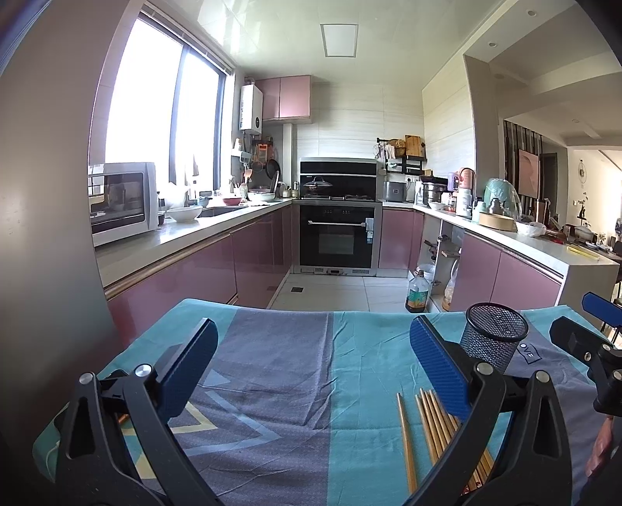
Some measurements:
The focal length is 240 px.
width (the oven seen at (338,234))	2.9 feet
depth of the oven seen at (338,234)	7.9 feet
